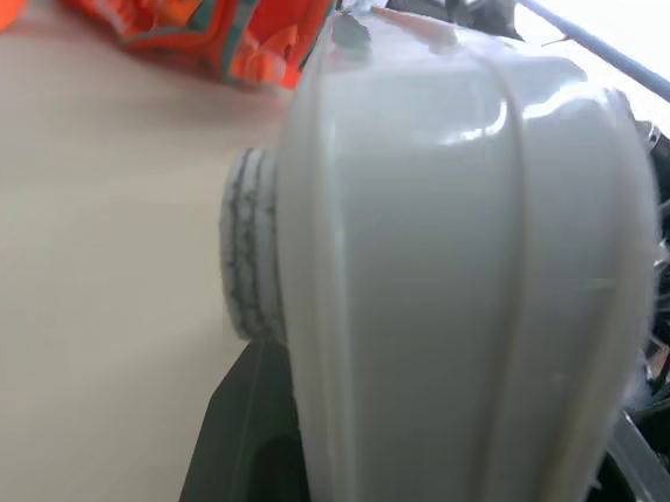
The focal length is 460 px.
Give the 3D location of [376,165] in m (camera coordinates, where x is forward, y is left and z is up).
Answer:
(0.053, -0.005, 0.010)

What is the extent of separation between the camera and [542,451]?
62mm

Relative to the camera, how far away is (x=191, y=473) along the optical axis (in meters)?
0.06

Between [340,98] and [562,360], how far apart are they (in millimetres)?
43

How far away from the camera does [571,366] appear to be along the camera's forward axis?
2.25 inches

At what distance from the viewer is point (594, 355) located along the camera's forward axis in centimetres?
5.7

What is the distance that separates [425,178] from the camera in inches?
2.07

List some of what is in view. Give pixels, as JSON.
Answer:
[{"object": "white box", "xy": [463, 272]}]

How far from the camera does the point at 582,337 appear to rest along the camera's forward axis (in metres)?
0.06

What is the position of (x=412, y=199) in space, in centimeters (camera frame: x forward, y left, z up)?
(5.2, -0.9, 0.6)

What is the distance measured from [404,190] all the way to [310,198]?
1.1 cm

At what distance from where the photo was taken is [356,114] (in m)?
0.06

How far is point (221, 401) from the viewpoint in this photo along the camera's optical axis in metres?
0.06
